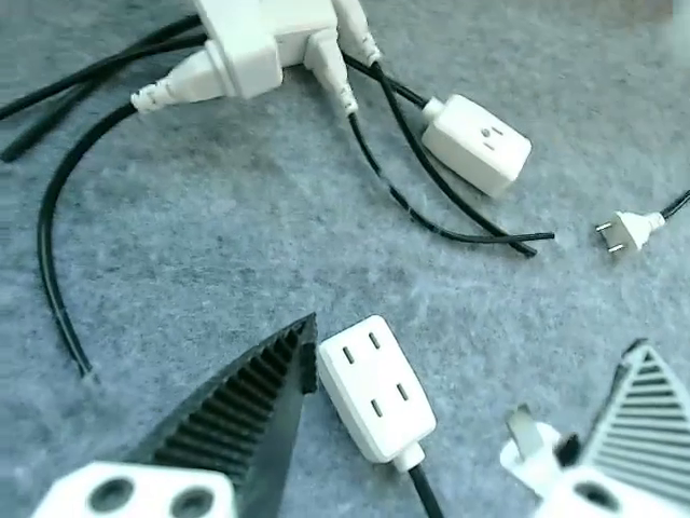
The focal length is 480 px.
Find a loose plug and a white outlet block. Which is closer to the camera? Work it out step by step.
Loose plug: at (624, 229), depth ≈ 25.4 cm
White outlet block: at (377, 386), depth ≈ 18.3 cm
Depths: 18.3 < 25.4
Closer to the camera: white outlet block
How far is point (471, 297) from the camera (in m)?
0.232
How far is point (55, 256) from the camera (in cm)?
19.6
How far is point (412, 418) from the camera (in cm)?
18.2
